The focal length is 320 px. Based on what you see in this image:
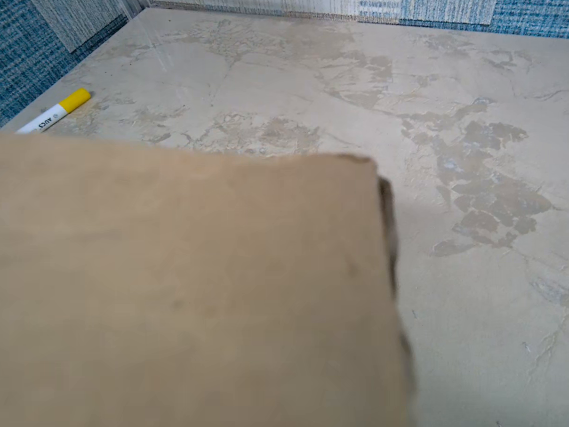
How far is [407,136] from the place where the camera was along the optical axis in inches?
12.86

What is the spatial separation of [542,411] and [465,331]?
6.1 cm

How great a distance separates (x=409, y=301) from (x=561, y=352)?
106 mm

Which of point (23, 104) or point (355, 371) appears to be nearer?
point (355, 371)

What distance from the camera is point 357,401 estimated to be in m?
0.083

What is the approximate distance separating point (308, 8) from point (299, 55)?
0.134 m

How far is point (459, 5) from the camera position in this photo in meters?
0.426

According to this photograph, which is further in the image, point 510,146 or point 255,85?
point 255,85

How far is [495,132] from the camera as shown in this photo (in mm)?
303

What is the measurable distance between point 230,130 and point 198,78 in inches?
4.89

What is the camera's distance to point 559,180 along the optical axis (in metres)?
0.257

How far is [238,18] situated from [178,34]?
9.9cm

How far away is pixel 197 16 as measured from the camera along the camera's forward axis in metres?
0.573

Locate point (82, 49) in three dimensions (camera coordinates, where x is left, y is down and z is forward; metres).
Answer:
(0.344, -0.268, 0.624)

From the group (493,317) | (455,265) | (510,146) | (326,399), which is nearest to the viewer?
(326,399)

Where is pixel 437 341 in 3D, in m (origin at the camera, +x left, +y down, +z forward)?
(-0.110, 0.086, 0.213)

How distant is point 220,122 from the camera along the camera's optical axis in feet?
1.317

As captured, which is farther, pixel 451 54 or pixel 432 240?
pixel 451 54

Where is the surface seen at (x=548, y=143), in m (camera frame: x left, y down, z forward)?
(-0.264, -0.066, 0.282)

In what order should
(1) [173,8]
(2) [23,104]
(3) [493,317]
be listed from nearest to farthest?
(3) [493,317] < (2) [23,104] < (1) [173,8]

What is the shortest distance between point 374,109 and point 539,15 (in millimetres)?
281

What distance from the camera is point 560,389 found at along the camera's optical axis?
178mm

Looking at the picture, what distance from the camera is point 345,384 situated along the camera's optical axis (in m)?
0.086
